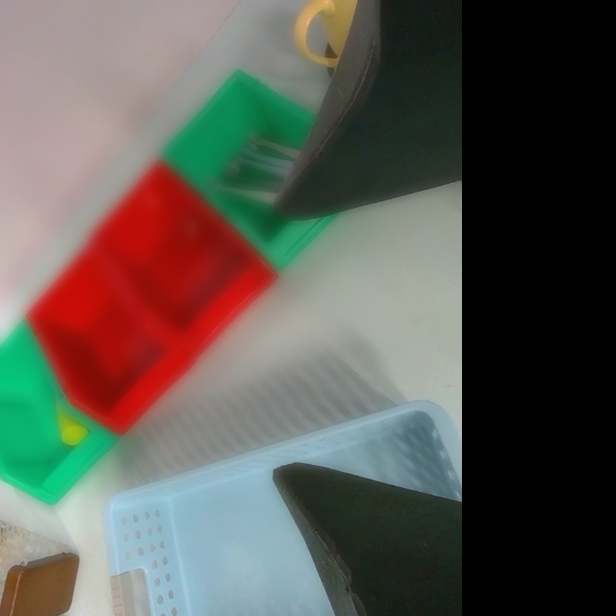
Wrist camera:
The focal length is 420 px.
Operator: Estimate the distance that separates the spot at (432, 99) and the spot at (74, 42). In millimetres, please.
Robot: 573
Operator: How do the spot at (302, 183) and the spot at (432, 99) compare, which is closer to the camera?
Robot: spot at (432, 99)
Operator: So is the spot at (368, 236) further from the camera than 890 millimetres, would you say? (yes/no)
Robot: no
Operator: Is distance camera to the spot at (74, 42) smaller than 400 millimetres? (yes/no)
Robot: no
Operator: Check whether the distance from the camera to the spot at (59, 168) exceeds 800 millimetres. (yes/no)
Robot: no
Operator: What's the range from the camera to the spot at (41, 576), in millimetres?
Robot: 400
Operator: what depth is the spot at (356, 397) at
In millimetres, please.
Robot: 366
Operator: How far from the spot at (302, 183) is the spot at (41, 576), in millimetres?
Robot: 472
